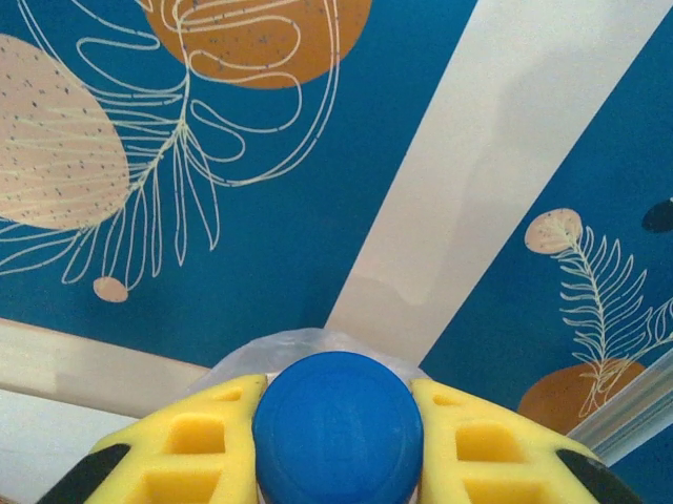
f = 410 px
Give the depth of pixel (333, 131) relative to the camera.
That's 33.0 cm.
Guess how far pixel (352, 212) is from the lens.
Close to 37.1 cm.
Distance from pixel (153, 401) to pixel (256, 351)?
About 32.2 cm.
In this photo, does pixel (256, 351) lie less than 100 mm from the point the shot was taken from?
No
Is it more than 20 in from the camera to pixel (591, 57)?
No
